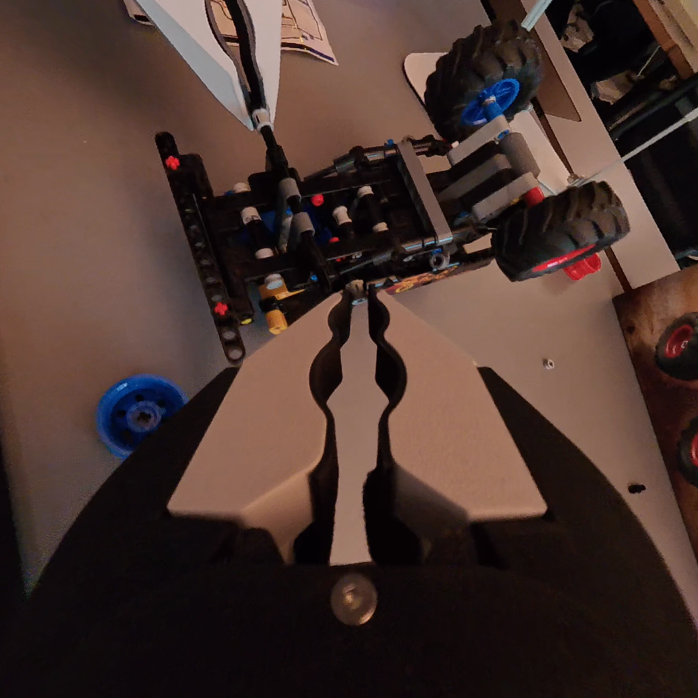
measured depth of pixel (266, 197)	17 cm
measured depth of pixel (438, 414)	8 cm
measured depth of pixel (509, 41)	16 cm
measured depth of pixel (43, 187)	17 cm
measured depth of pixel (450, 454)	7 cm
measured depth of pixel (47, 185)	17 cm
